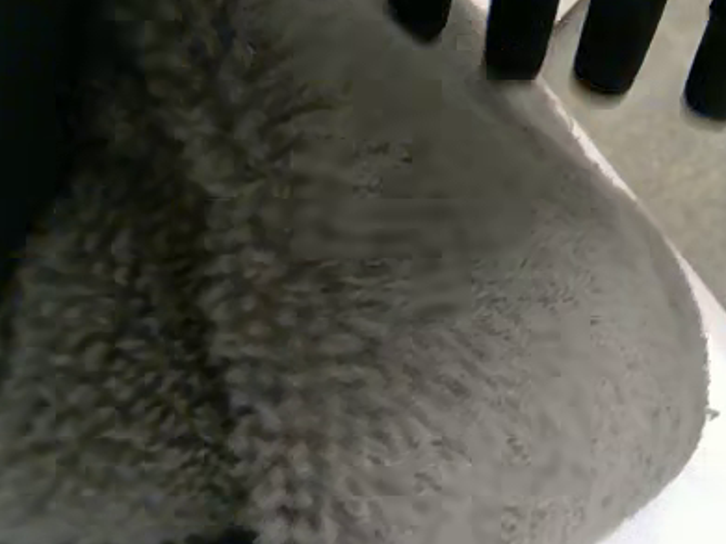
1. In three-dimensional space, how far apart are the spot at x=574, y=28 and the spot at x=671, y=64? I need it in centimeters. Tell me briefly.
About 13.1 cm apart.
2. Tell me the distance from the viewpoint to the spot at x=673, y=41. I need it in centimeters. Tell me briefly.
Close to 74.3 cm.
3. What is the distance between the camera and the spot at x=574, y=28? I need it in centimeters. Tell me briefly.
82.5 cm or so.
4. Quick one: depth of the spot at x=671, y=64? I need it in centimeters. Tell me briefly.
Somewhere near 73.9 cm.
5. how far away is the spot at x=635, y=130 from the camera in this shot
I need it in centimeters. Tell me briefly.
Looks like 75.2 cm.
